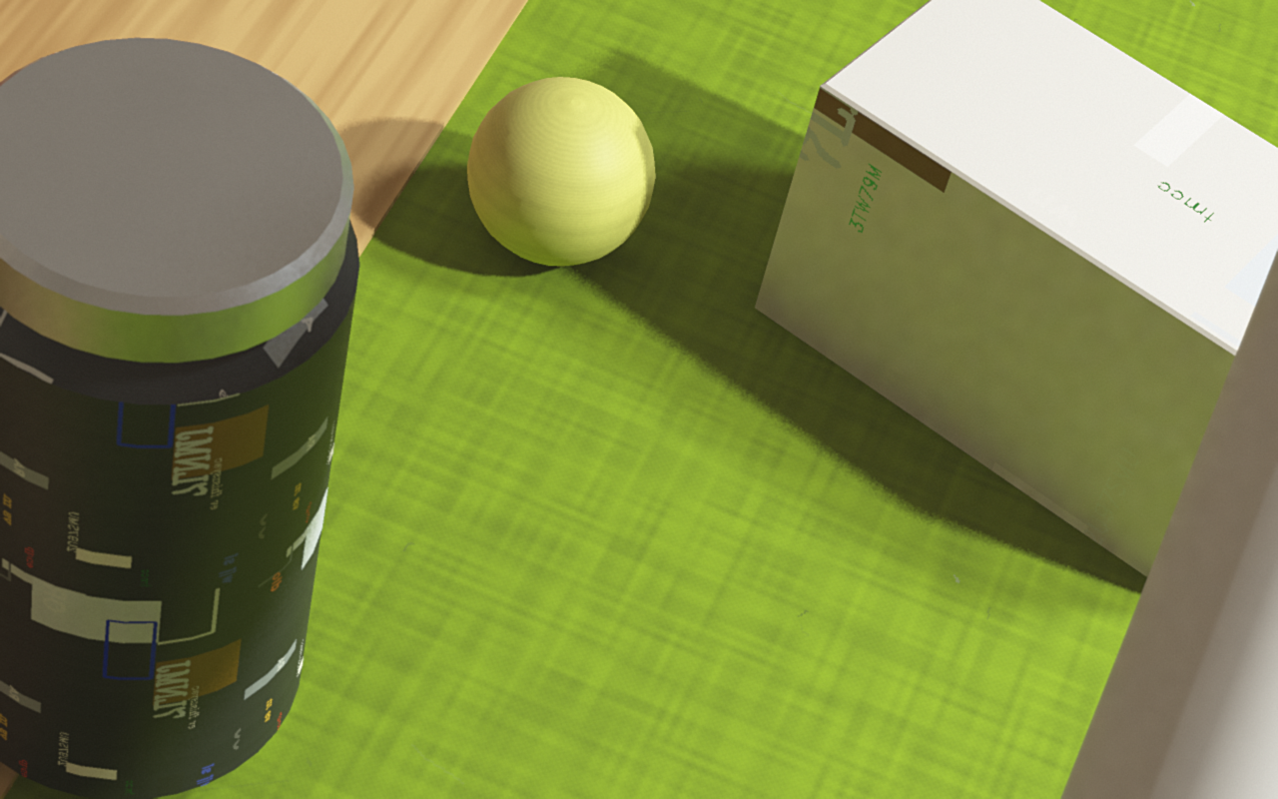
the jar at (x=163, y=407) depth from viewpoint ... 0.460 metres
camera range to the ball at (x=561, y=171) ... 0.636 metres
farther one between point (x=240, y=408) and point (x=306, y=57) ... point (x=306, y=57)
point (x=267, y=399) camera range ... 0.470 metres
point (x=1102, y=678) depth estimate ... 0.613 metres
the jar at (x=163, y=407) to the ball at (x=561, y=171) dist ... 0.192 metres
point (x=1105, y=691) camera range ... 0.328 metres
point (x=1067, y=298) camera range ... 0.604 metres
